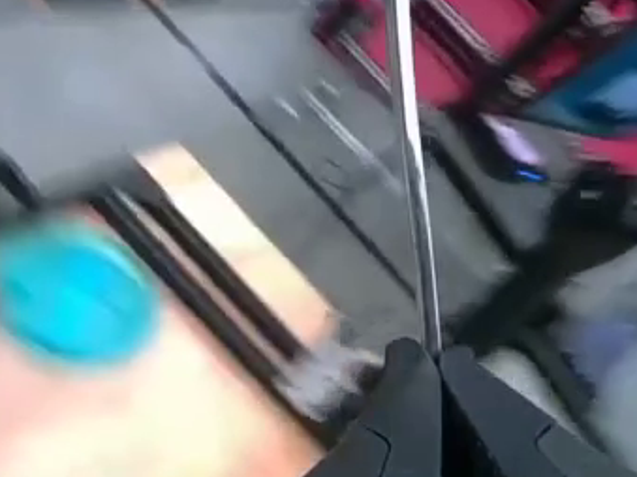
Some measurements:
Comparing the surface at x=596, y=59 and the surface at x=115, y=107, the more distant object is the surface at x=115, y=107.
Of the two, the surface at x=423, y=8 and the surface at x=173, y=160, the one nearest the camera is the surface at x=173, y=160.
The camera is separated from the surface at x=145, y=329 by 61 cm.
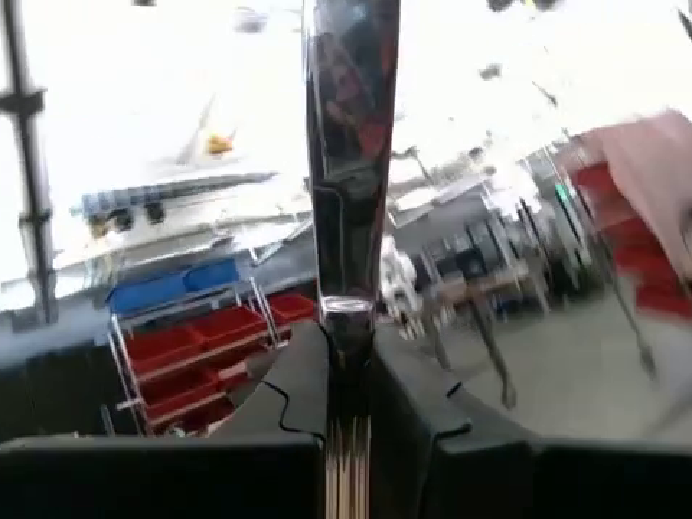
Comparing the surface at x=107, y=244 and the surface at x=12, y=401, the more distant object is the surface at x=107, y=244.
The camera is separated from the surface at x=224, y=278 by 373 cm.
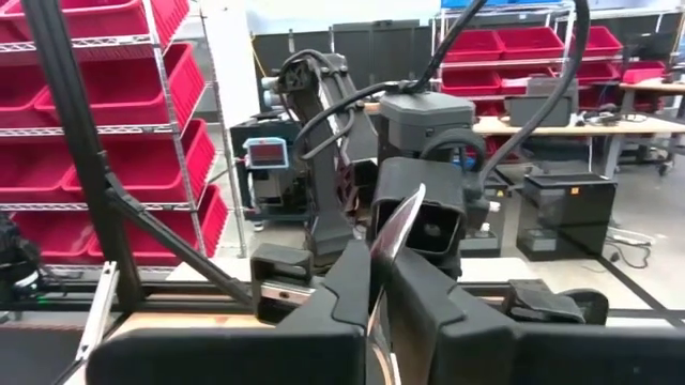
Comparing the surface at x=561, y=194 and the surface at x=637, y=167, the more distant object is the surface at x=637, y=167.
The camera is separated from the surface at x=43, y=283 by 68 cm.
